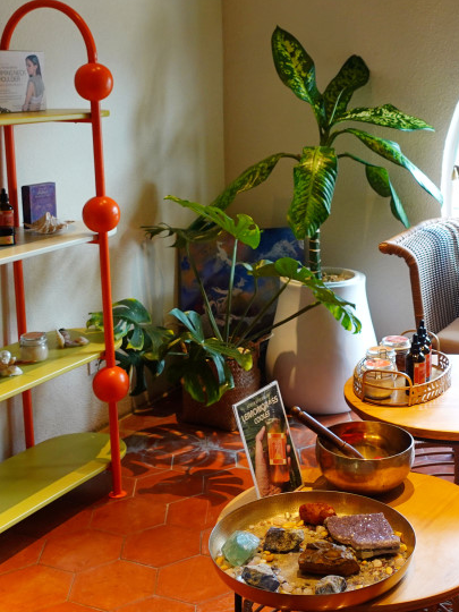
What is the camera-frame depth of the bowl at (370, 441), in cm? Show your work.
Opposite edges: (315, 455), (414, 455)
True size across the line of sight ~ 18.1 cm
Apparent size = 414 - 315 = 99 px
Focal length ~ 910 px
Distance = focal length * true size / apparent size = 910 * 18.1 / 99 = 166.4 cm
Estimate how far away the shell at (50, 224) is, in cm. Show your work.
Opposite edges: (30, 228), (74, 220)
True size across the line of sight ~ 12.4 cm
Apparent size = sqrt((74 - 30)**2 + (228 - 220)**2) = 45 px
Distance = focal length * true size / apparent size = 910 * 12.4 / 45 = 250.8 cm
